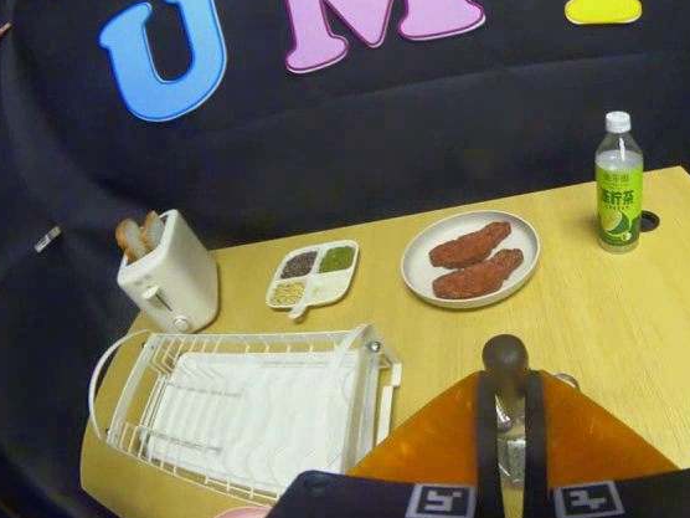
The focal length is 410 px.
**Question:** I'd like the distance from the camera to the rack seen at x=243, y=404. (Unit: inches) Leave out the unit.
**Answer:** 19.7

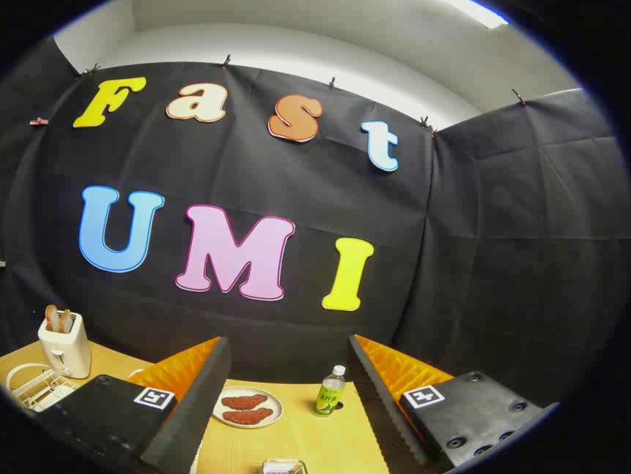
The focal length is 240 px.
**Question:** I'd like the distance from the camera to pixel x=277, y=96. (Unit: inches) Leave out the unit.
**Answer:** 31.4

